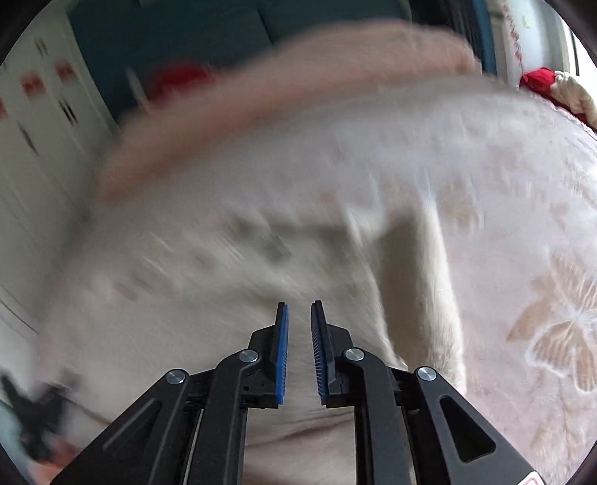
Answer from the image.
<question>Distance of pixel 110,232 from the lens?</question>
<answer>Measured from the camera, pixel 110,232 is 45.0 cm away.</answer>
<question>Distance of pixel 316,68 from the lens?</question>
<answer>Measured from the camera, pixel 316,68 is 57.9 cm away.</answer>
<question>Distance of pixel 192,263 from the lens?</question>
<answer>Measured from the camera, pixel 192,263 is 24.3 cm away.</answer>
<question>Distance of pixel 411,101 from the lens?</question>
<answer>Measured from the camera, pixel 411,101 is 42.1 cm away.</answer>
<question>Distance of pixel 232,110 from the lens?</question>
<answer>Measured from the camera, pixel 232,110 is 58.3 cm away.</answer>
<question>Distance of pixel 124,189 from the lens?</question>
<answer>Measured from the camera, pixel 124,189 is 63.2 cm away.</answer>
